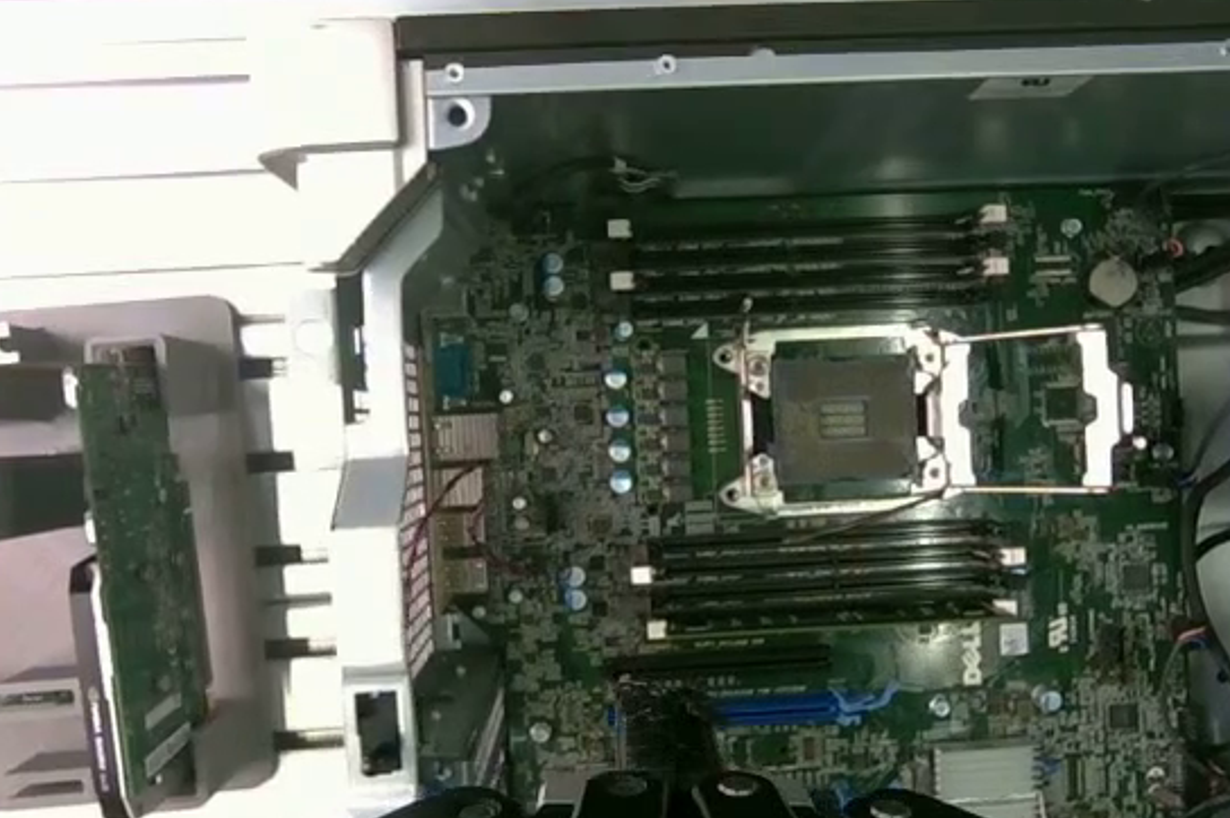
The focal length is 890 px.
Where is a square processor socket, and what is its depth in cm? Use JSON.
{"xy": [844, 412], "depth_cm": 36.0}
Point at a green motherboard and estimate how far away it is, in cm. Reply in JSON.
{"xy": [955, 640], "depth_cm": 36.6}
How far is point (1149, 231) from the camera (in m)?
0.36
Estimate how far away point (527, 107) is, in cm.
21.9
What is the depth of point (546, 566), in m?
0.36
